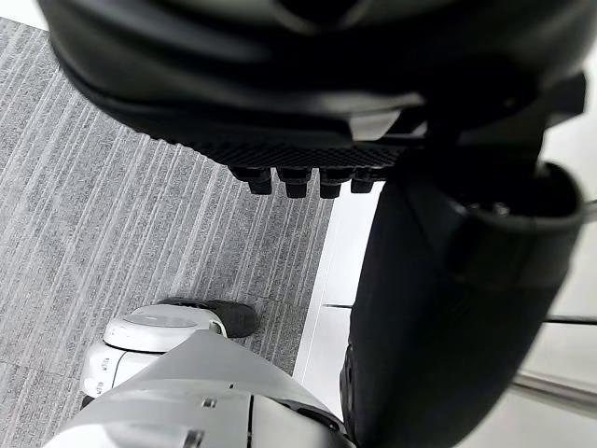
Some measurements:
Q: Find out if the grey ribbed floor at column 139, row 233 is farther than 27 cm from the camera
A: Yes
Q: How far is the spot at column 192, row 181 from me, looking through this camera? [centimeters]
A: 59.8
Q: How far does the camera sit from the spot at column 199, row 301? [centimeters]
A: 55.8
Q: What's farther from the viewpoint: the spot at column 246, row 329 or the spot at column 292, row 393?
A: spot at column 246, row 329
Q: Distance of the spot at column 118, row 33 from the lens? [centimeters]
A: 4.1
